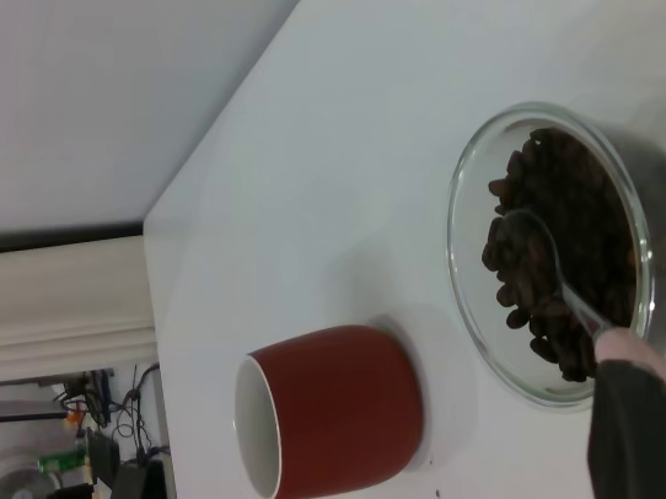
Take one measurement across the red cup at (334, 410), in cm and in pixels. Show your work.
Physical size ≈ 11.1 cm
Endpoints: (236, 430), (419, 394)
Apparent size = √((419 - 236)² + (430 - 394)²) = 187 px
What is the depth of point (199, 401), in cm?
83.6
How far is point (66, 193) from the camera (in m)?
0.857
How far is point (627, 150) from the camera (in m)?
0.187
